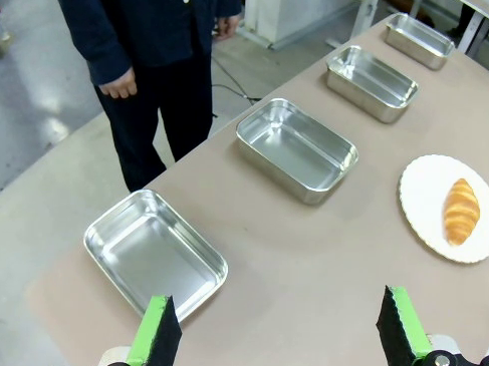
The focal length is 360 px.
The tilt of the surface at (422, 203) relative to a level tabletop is 4°.
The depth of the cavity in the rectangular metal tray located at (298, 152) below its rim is 4.8cm.
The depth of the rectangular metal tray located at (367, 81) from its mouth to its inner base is 4.8cm.
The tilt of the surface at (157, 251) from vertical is 88°.
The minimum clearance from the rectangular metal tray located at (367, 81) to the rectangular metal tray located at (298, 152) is 13.2cm.
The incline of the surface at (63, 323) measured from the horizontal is 0°.
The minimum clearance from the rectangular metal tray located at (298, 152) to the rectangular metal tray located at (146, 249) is 14.7cm.
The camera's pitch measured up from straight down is 35°.
